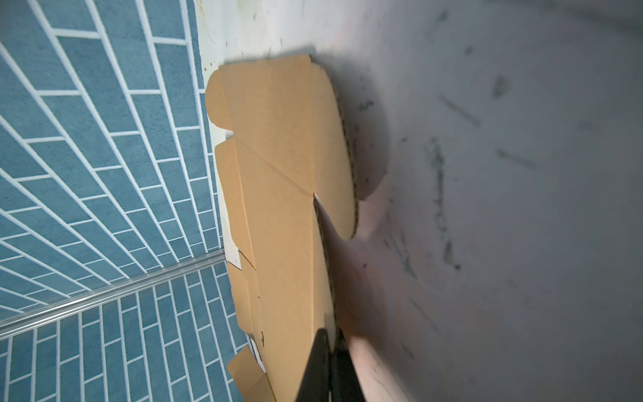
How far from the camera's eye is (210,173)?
484 millimetres

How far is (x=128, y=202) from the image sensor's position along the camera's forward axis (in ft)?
1.46

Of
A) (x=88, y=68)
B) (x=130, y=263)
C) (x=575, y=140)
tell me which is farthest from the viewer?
(x=130, y=263)

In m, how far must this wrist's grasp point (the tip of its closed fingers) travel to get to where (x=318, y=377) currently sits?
0.03

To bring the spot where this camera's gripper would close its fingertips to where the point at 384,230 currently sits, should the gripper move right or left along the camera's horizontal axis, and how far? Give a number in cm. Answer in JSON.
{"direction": "right", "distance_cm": 1.8}

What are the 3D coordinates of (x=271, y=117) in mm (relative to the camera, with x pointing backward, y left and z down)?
(-115, 27, -43)

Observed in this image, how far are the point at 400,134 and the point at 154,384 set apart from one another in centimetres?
82.3

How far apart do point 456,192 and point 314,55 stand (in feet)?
0.21

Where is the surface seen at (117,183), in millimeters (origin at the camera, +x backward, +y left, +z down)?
(-400, 367, -42)

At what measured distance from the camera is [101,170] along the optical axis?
1.208ft

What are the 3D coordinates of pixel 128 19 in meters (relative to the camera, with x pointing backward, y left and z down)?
(-0.252, 0.218, -0.196)

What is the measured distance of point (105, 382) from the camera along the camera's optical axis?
0.56 meters

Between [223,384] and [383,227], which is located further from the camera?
[223,384]

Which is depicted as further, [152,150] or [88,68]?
[152,150]

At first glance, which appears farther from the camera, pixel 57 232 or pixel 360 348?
pixel 57 232

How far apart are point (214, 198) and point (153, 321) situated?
40.6cm

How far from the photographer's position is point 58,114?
0.29m

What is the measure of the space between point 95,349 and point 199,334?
0.24 meters

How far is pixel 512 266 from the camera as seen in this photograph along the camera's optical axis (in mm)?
42

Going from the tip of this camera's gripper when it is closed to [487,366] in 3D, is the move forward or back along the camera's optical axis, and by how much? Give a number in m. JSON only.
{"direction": "back", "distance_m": 0.044}

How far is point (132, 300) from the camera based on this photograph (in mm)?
660

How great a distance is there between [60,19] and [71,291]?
646 millimetres

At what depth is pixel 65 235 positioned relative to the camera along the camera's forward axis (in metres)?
0.44

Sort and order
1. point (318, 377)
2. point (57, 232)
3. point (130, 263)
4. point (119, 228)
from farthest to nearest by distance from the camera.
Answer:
point (130, 263) > point (119, 228) > point (57, 232) > point (318, 377)

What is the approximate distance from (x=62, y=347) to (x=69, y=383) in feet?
0.29

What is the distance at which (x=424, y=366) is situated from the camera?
6.8 cm

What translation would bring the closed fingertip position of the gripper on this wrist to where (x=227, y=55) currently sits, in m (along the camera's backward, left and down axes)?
(-0.081, 0.077, -0.162)
